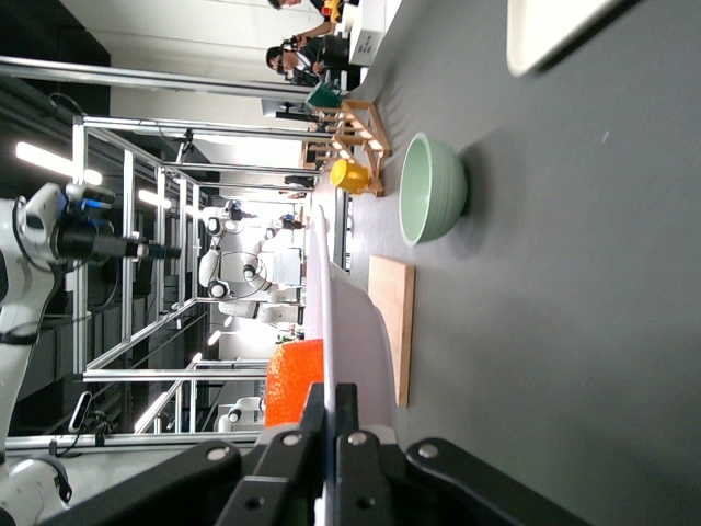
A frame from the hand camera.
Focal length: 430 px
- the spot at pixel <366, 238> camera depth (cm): 116
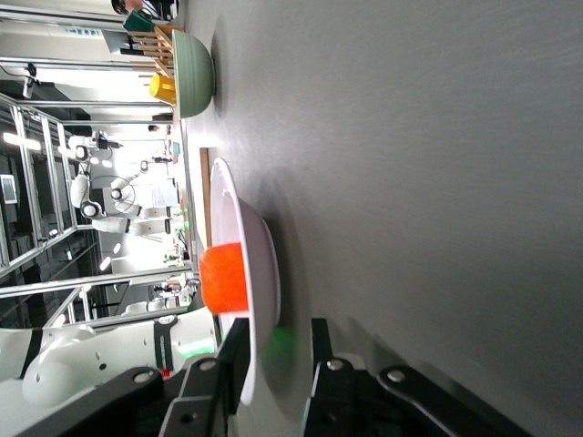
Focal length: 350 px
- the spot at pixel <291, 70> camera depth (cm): 22
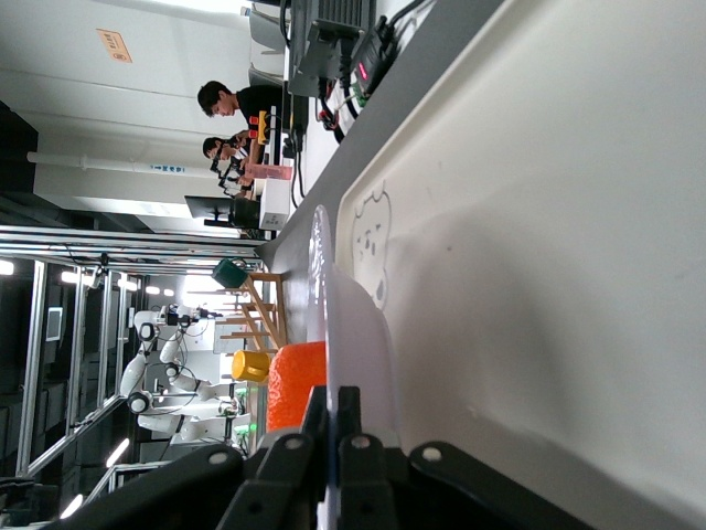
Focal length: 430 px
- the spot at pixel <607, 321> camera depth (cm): 12
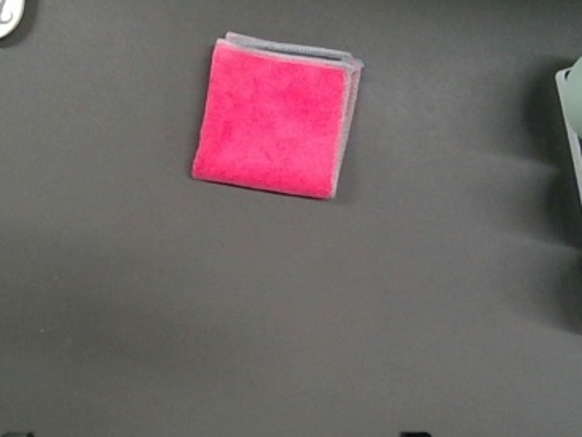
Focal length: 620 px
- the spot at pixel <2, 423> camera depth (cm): 56
